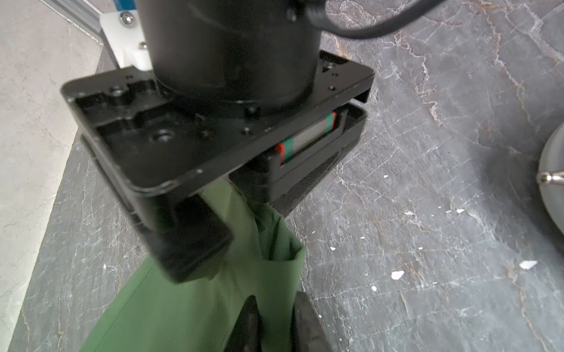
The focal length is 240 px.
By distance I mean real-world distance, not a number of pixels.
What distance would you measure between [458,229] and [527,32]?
119 millimetres

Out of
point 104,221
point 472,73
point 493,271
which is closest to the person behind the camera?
point 493,271

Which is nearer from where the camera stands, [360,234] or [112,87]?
[112,87]

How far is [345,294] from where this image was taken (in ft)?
0.477

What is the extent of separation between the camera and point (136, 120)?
0.066 meters

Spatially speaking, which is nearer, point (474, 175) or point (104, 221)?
point (474, 175)

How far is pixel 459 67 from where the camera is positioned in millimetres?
157

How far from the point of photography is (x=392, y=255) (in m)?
0.141

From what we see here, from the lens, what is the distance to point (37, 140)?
376 mm

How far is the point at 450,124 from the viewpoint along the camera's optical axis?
0.490 ft

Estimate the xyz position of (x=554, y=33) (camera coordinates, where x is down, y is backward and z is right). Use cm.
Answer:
(-7.5, -14.1, 15.4)

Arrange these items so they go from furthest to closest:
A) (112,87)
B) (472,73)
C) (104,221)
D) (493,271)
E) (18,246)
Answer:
(18,246) → (104,221) → (472,73) → (493,271) → (112,87)

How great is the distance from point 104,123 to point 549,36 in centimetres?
22.3

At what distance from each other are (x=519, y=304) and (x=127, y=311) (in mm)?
258

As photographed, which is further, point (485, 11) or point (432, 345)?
point (485, 11)

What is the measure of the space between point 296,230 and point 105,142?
128mm

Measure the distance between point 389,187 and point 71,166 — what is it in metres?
0.417

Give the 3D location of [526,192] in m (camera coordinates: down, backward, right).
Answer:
(0.008, -0.125, 0.122)

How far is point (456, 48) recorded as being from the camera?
161 mm

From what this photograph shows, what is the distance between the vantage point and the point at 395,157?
0.157 m

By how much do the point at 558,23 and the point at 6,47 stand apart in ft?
2.050

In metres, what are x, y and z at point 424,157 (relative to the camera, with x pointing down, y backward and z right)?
(-0.011, -0.150, 0.086)

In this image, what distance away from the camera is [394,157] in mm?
157
